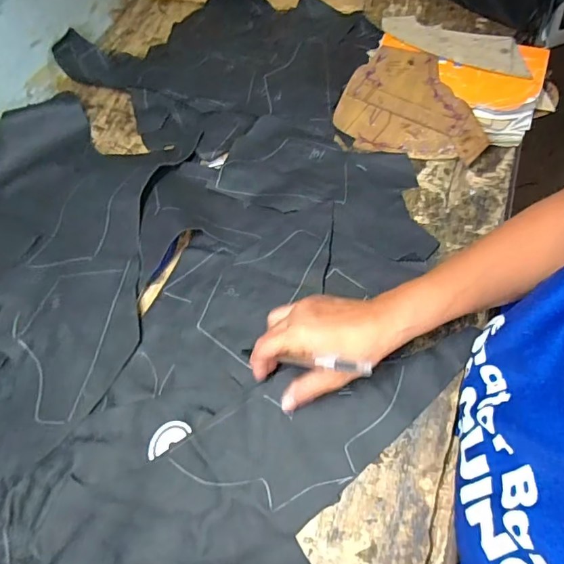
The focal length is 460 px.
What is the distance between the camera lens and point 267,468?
0.399 m

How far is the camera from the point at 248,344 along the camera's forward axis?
17.60 inches

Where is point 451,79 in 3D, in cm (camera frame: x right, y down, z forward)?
(20.0, -23.8, 49.7)

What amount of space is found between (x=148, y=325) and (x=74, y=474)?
0.452 feet

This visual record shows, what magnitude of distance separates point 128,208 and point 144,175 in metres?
0.042

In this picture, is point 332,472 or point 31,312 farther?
point 31,312

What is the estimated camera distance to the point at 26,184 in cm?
58.8

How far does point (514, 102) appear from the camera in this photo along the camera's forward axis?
1.557ft

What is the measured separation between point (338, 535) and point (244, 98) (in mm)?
506

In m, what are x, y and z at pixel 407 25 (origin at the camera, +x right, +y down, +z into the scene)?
(0.160, -0.325, 0.540)

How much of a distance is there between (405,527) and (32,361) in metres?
0.372

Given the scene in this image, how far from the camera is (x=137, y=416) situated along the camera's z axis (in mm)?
444

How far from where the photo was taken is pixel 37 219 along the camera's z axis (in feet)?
1.819

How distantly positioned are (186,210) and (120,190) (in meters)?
0.082

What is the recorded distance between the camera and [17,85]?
63.5 cm

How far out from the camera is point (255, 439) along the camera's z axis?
409 mm

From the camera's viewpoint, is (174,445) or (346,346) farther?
(174,445)

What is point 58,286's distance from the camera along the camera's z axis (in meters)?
0.509

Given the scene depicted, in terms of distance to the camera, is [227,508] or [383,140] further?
[383,140]

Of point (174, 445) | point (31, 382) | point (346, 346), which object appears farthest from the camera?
point (31, 382)

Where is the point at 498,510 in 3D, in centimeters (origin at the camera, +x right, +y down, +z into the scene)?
(14.2, 14.8, 28.8)

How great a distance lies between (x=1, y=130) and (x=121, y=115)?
0.137m

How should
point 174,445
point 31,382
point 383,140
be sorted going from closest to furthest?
1. point 174,445
2. point 31,382
3. point 383,140
